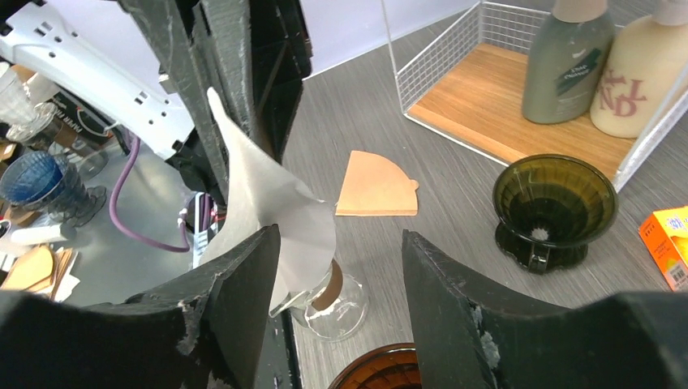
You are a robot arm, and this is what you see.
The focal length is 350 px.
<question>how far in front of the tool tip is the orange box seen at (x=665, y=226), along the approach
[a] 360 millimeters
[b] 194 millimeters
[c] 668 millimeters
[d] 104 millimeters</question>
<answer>[d] 104 millimeters</answer>
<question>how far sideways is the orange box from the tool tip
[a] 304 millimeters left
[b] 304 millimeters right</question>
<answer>[b] 304 millimeters right</answer>
